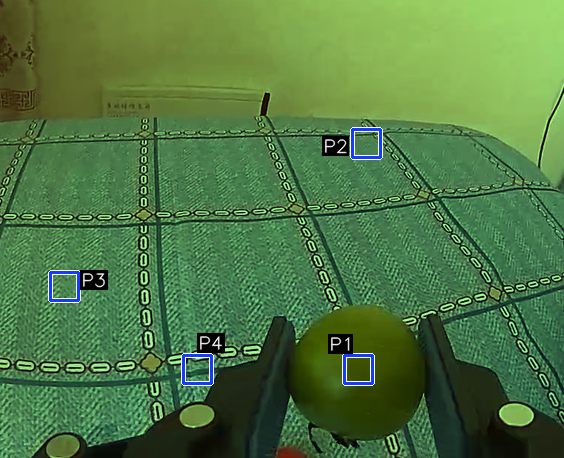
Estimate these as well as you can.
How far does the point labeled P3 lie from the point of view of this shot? around 28.2cm
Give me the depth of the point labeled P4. around 25.8cm
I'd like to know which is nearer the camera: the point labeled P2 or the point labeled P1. the point labeled P1
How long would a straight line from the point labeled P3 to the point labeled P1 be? around 24.4cm
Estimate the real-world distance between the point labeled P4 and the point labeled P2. around 31.9cm
